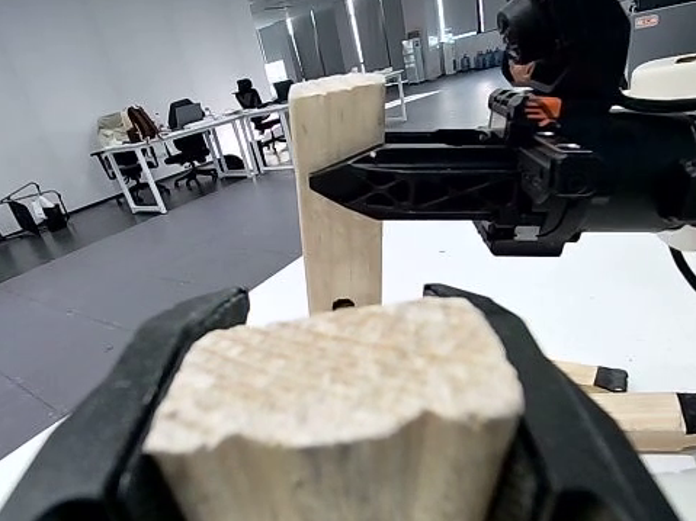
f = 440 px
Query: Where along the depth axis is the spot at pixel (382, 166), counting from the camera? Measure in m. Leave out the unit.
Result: 0.185
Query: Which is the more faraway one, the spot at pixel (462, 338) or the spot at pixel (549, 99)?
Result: spot at pixel (549, 99)
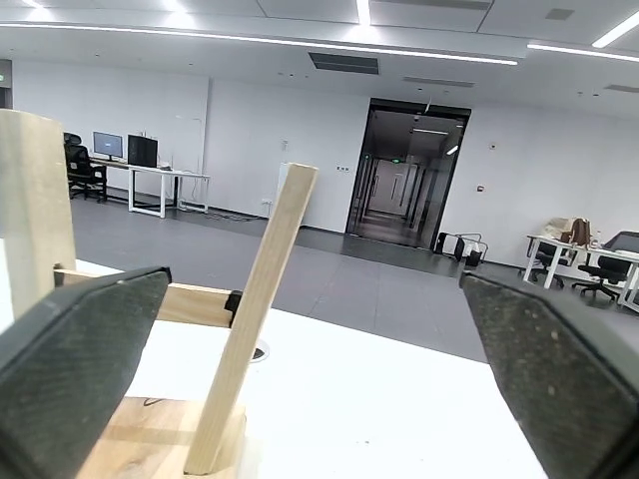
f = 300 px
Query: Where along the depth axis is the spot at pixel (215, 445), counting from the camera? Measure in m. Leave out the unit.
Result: 0.194
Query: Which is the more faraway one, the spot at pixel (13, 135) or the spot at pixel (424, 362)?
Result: spot at pixel (424, 362)
